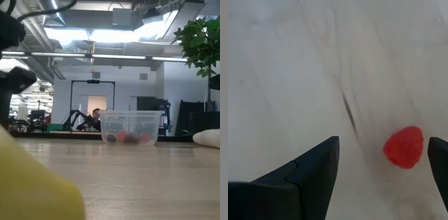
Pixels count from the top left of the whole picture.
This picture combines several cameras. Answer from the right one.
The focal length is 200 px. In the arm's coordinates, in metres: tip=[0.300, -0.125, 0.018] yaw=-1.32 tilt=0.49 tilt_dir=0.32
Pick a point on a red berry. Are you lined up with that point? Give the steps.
Red berry: pixel (403, 147)
Going straight down, the gripper lands at: (383, 145)
Gap right in the image ≈ 0.012 m
Gap up in the image ≈ -0.001 m
Image right, in the arm's axes = (cos(yaw), sin(yaw)) = (cos(-1.32), sin(-1.32)) = (0.248, -0.969)
Image up, in the arm's axes = (-sin(yaw), cos(yaw)) = (0.969, 0.248)
Move = gap right × image right + gap up × image up = 0.012 × (0.248, -0.969) + (-0.001) × (0.969, 0.248) = (0.002, -0.012) m
New position = tip + move = (0.300, -0.125) + (0.002, -0.012) = (0.302, -0.137) m
Distance to move = √(0.002² + (-0.012)²) = 0.012 m
Lined up (within 0.02 m)? 0.012 < 0.02, so yes
